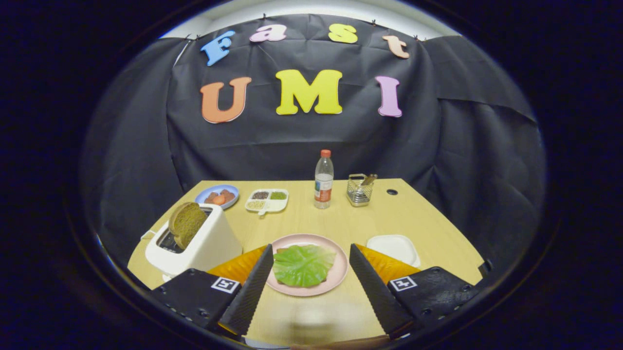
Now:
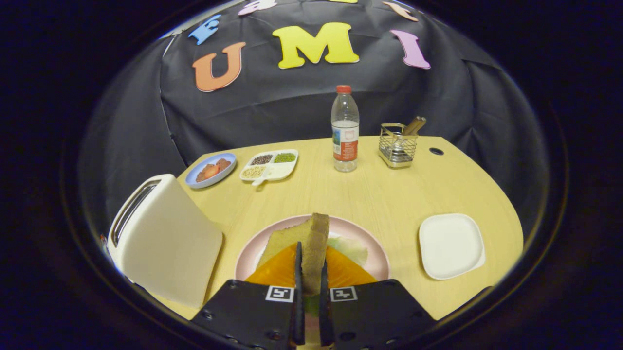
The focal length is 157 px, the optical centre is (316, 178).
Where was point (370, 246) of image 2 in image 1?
[338, 252]
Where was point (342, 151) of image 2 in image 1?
[321, 195]
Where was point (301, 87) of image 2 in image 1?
[292, 134]
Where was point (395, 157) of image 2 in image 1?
[357, 199]
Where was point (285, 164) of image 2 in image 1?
[279, 201]
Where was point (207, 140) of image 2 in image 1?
[204, 166]
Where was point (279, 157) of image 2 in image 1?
[274, 195]
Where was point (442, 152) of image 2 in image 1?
[396, 192]
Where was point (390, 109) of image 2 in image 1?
[361, 156]
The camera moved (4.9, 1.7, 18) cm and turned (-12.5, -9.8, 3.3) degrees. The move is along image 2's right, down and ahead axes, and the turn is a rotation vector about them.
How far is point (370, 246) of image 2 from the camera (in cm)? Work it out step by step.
Match in image 1: (338, 252)
Lens distortion: too large to triangulate
Estimated depth: about 19.9 cm
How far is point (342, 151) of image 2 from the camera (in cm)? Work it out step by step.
Match in image 1: (321, 195)
Lens distortion: small
With the camera's turn undone = (321, 195) rotated by (12.5, 9.8, -3.3) degrees = (348, 159)
Disparity in y = 159 - 151 = 8 px, too small to triangulate
Estimated depth: about 36.6 cm
